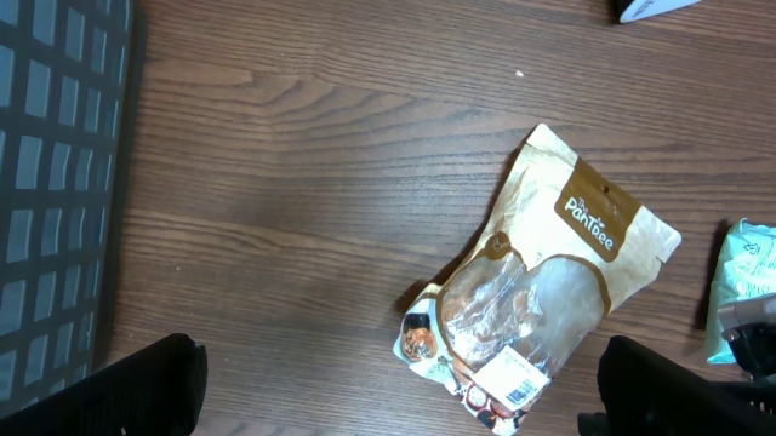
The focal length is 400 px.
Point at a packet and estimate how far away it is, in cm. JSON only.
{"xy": [575, 246], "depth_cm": 30.9}
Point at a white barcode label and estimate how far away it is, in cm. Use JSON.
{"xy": [511, 379], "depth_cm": 30.6}
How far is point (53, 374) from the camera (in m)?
0.23
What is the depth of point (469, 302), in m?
0.30
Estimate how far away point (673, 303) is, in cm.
34.5
